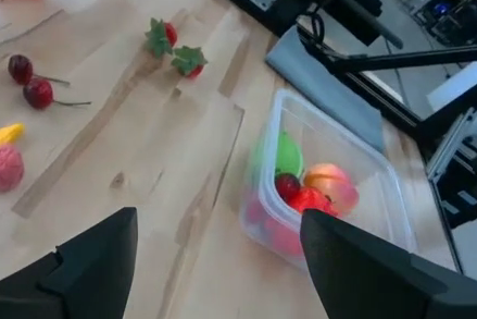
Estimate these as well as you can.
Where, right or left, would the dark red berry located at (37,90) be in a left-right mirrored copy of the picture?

right

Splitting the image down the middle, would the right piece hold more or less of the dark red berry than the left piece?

less

